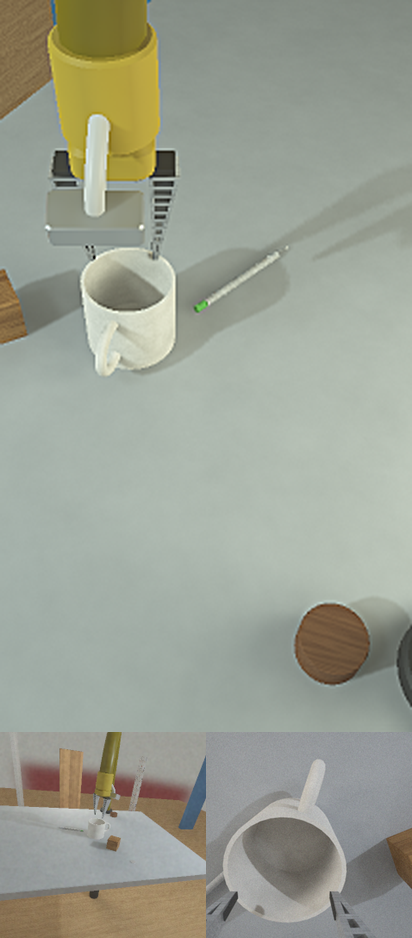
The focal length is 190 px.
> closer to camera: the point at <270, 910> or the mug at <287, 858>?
The point at <270, 910>
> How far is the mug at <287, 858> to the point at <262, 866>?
2.7 centimeters
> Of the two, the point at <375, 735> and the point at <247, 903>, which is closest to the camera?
The point at <247, 903>
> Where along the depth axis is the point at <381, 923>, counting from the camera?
23.6 centimeters
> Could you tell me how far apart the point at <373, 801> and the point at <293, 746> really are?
9.4 centimeters
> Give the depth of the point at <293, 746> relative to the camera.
17.2 centimeters
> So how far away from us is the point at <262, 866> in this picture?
19.0 centimeters
